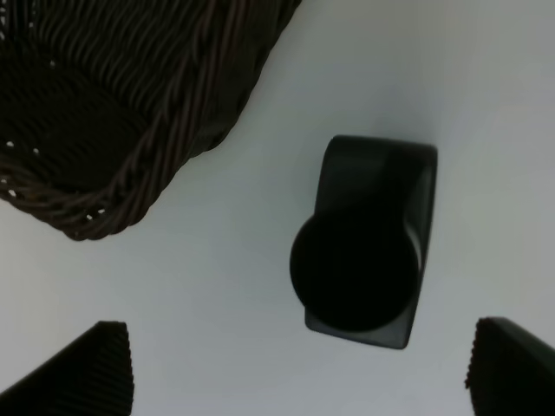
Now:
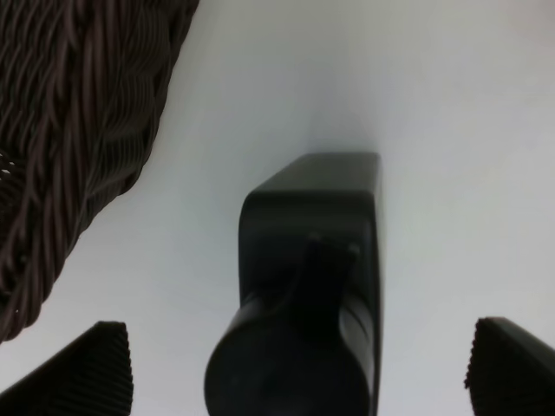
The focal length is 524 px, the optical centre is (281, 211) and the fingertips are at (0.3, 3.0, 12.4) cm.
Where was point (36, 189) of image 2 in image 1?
[168, 110]
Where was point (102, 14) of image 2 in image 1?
out of view
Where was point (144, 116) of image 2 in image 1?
[242, 85]
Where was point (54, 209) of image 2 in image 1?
[178, 127]
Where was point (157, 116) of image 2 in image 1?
[250, 90]
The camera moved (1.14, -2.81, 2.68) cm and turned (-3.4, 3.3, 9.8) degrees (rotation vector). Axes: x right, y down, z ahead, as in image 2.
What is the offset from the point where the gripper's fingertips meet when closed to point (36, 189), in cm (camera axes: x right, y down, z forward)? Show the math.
In image 1: (168, 110)
Lens distortion: small
Without the rotation = (168, 110) rotated by (3.4, -3.3, -9.8) degrees = (116, 100)
Shift in y = 100 − 189 = -89 px
Pixels from centre = 100 − 211 = -111 px
Depth = (focal length × move down − pixels from centre × move ahead) ÷ shift = (524 × (-2.81) − (-111) × 2.68) ÷ (-89) = (-1472.44 − (-297.48)) ÷ (-89) = -1174.96 ÷ (-89) = 13.2 cm
Right of the camera = (x − centre x) × depth ÷ focal length = (36 − 281) × 13.2 ÷ 524 = -6.2 cm
Down from the camera = (y − centre y) × depth ÷ focal length = (189 − 211) × 13.2 ÷ 524 = -0.6 cm
From the fingertips = (right, down, depth) − fingertips = (-6.2, -0.6, 13.2) − (0.3, 3.0, 12.4) = (-6.5, -3.6, 0.8) cm
Between the fingers? no
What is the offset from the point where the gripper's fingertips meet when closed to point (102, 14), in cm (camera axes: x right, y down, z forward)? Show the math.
In image 1: out of view, so can't triangulate
Estimated depth ≈ 12.0 cm
Right of the camera = (x − centre x) × depth ÷ focal length = (102 − 281) × 12.0 ÷ 524 = -4.1 cm
Down from the camera = (y − centre y) × depth ÷ focal length = (14 − 211) × 12.0 ÷ 524 = -4.5 cm
From the fingertips = (right, down, depth) − fingertips = (-4.1, -4.5, 12.0) − (0.3, 3.0, 12.4) = (-4.4, -7.5, -0.4) cm
Between the fingers? no
